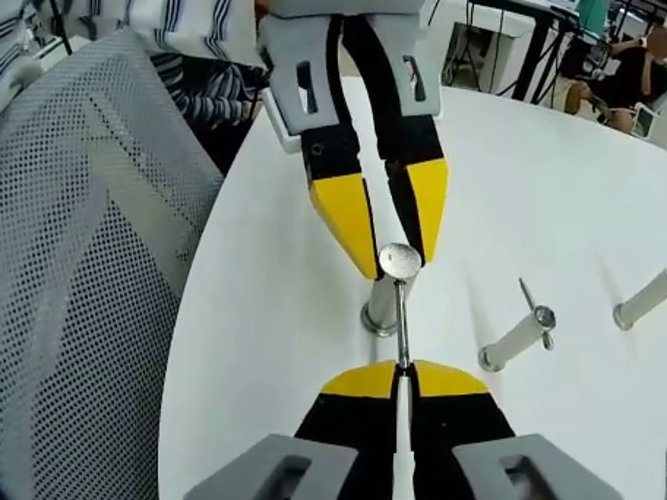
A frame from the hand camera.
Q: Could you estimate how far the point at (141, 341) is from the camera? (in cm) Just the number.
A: 17.9
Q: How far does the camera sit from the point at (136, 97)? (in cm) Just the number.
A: 18.0
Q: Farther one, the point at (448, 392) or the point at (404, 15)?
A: point at (404, 15)
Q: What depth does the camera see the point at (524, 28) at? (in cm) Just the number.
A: 118.6
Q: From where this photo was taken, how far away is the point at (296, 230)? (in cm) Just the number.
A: 22.6
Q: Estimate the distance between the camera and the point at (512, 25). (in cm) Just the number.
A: 120.6
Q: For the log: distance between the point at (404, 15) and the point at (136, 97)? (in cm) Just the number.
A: 19.6
